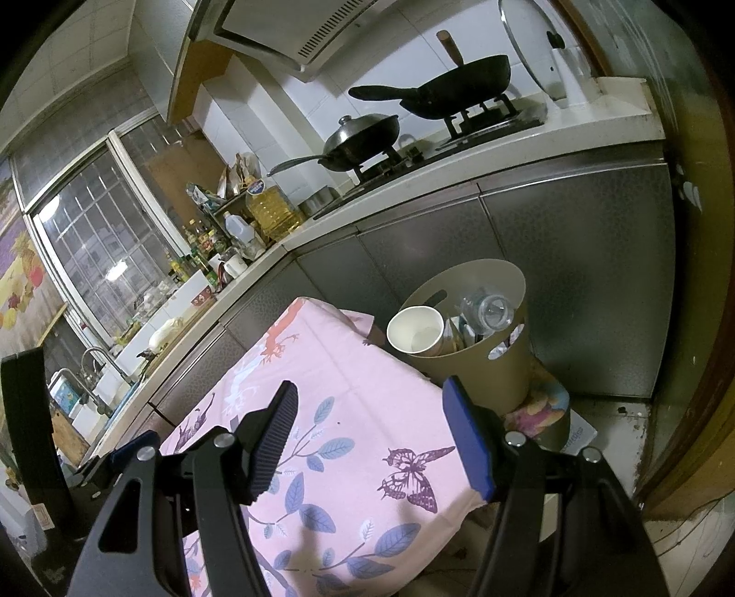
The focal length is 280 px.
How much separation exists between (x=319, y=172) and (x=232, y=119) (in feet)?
1.850

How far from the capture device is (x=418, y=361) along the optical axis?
0.344 m

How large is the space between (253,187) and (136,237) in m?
0.827

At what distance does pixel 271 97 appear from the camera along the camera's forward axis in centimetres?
98.9

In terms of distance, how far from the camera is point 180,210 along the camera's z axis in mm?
1214

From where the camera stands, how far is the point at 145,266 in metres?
1.168

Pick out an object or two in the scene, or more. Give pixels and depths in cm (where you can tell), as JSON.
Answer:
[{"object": "flowered stool", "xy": [542, 413], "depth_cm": 37.6}, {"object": "white paper cup", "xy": [415, 331], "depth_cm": 38.0}, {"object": "tan trash bin", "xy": [478, 377], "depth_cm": 33.9}, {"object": "clear plastic bottle", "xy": [489, 310]}]

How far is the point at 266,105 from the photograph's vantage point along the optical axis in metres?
1.033

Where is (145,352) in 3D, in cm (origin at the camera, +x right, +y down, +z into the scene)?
(-102.6, 17.4, 98.5)

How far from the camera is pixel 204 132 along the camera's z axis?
119.3 centimetres

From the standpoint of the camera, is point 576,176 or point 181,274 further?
point 181,274

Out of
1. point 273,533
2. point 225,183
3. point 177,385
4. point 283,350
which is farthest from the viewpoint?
point 225,183

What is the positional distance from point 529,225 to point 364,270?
1.646 ft

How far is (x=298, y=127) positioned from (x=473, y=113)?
85.8cm

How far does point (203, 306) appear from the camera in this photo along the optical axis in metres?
0.978

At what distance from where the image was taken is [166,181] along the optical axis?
1.152 meters

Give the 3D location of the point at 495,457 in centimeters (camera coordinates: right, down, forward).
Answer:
(3.7, 4.2, 7.0)

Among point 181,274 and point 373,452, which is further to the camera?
point 181,274
